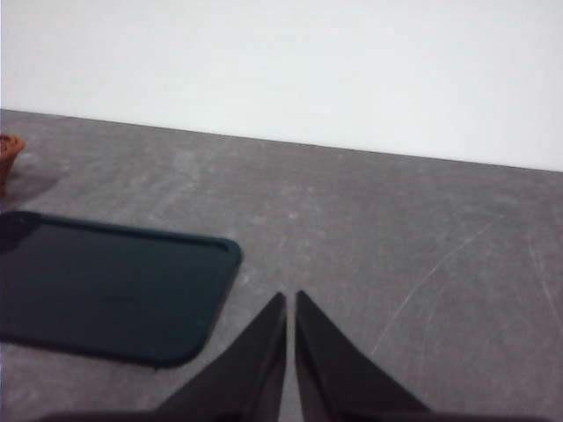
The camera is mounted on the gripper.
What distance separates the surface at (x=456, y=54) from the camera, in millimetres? 626
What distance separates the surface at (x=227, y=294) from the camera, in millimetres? 354
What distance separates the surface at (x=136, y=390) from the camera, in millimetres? 265
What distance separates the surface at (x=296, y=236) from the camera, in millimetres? 447
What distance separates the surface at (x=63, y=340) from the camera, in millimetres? 289
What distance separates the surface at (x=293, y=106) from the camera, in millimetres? 695
